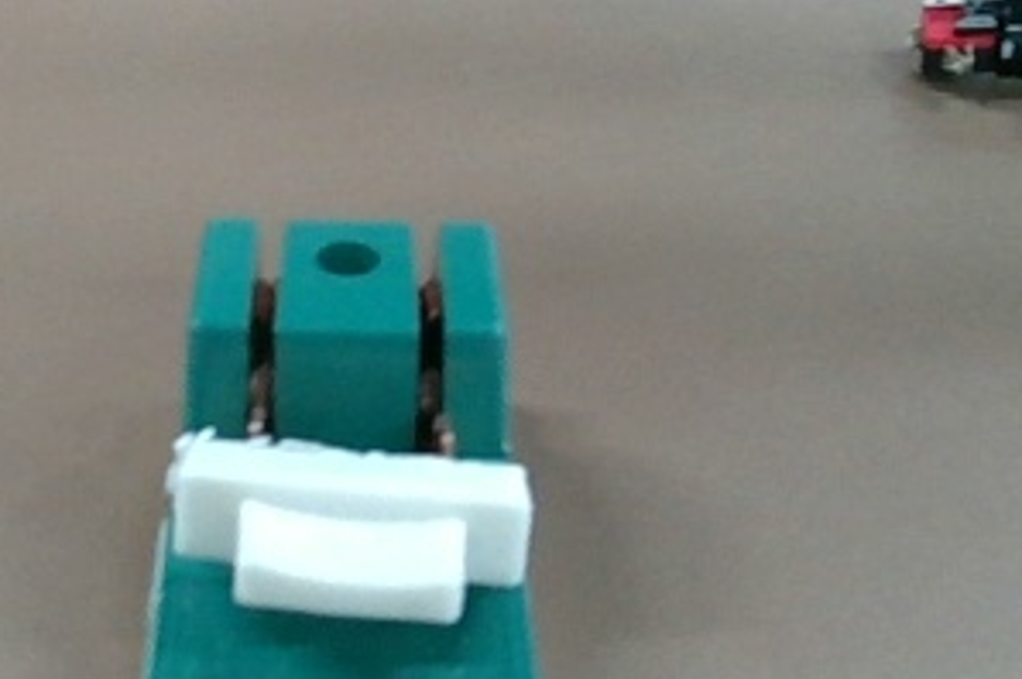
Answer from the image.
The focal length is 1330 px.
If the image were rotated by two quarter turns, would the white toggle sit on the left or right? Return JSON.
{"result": "right"}
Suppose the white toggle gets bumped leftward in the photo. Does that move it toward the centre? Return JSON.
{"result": "no"}
